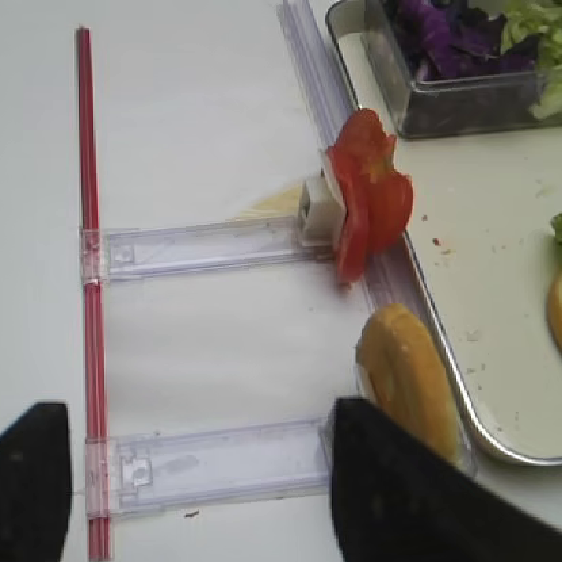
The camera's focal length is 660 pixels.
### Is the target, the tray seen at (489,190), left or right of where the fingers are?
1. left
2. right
2

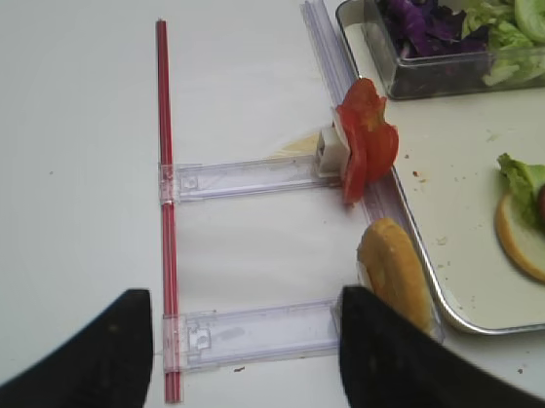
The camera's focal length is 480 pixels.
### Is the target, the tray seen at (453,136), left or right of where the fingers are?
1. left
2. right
2

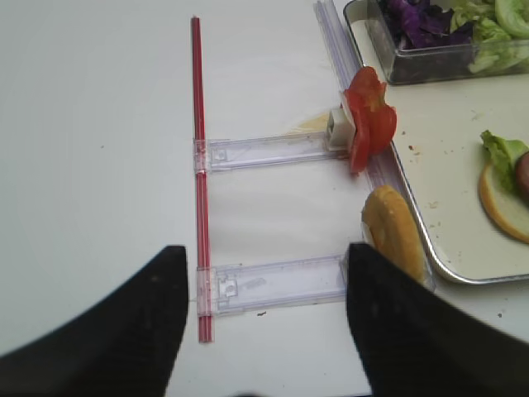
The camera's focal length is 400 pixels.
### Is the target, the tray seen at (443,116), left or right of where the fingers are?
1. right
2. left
1

